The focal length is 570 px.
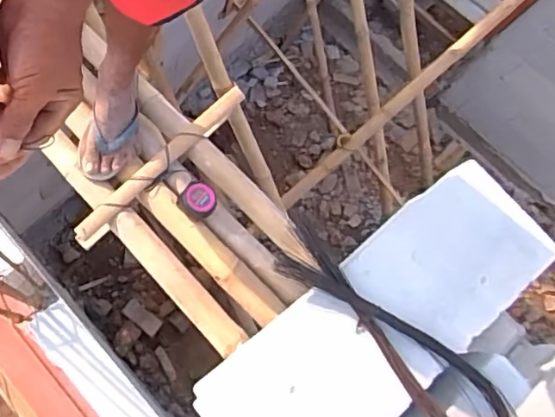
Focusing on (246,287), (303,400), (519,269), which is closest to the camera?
(303,400)

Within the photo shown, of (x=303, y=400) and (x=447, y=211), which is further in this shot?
(x=447, y=211)

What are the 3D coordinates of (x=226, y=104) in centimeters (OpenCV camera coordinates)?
(-11.5, -23.0, 125.7)

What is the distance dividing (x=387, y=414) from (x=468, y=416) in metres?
0.144

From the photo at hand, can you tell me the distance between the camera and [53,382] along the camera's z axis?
1.965 meters

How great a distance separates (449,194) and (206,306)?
49.6 cm

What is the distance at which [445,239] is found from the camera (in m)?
1.067

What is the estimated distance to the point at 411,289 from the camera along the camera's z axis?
1.014 meters

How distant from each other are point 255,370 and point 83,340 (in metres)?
0.359

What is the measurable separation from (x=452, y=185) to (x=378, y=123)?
1.447 meters

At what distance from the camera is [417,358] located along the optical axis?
98.5cm

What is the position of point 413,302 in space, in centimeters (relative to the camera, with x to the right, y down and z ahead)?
(20.4, 14.1, 100.8)

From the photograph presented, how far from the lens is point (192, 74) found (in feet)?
9.420

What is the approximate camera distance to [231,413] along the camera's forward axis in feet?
3.288

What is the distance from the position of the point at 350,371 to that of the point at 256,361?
0.154m

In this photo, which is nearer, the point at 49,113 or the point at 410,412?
the point at 49,113

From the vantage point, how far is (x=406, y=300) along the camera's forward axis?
100.5 cm

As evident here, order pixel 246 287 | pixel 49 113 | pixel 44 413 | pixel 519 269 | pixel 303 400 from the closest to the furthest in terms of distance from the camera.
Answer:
1. pixel 49 113
2. pixel 303 400
3. pixel 519 269
4. pixel 246 287
5. pixel 44 413

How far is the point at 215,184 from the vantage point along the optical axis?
1236mm

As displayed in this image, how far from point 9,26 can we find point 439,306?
0.826 metres

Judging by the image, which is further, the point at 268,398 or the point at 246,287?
the point at 246,287

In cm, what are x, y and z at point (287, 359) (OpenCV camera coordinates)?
(0.7, 23.4, 98.3)

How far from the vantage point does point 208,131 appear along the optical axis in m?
1.259
